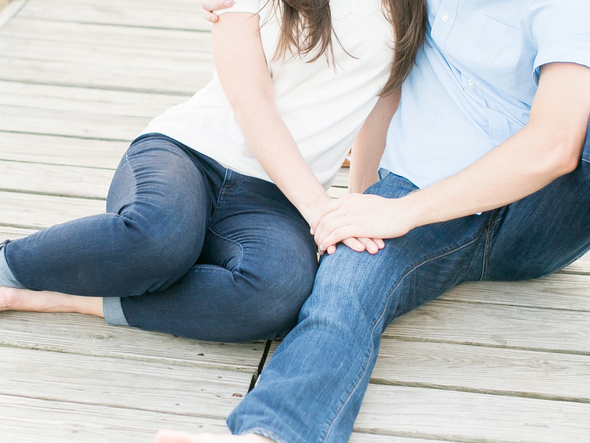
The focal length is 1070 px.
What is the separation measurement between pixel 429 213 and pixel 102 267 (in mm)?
527

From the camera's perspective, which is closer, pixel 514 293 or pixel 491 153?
pixel 491 153

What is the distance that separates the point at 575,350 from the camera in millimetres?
1853

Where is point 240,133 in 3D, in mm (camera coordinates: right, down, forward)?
(-96, -153, 1863)

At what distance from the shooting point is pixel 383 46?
6.02ft

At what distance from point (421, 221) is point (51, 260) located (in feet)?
1.97

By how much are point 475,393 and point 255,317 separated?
0.37 meters

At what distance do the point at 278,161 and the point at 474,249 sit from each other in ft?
1.25

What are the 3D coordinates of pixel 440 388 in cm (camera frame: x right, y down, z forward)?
(23, 27, 174)

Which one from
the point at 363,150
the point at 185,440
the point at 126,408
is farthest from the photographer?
the point at 363,150

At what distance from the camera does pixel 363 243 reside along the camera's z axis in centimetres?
171

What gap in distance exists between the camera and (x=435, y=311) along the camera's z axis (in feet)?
6.35

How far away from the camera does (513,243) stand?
1.87 m

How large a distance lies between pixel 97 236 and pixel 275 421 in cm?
44

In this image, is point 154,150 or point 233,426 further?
point 154,150

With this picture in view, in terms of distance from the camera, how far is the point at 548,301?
199 cm

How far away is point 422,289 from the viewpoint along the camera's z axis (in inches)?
71.6

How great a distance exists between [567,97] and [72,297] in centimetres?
88

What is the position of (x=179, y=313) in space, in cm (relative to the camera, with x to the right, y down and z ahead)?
(-19, 15, 175)

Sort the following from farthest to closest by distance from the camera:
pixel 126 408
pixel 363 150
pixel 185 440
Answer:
pixel 363 150
pixel 126 408
pixel 185 440

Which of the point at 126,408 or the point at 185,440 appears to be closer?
the point at 185,440

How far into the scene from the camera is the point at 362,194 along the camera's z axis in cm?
177

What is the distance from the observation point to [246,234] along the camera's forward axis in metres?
1.76
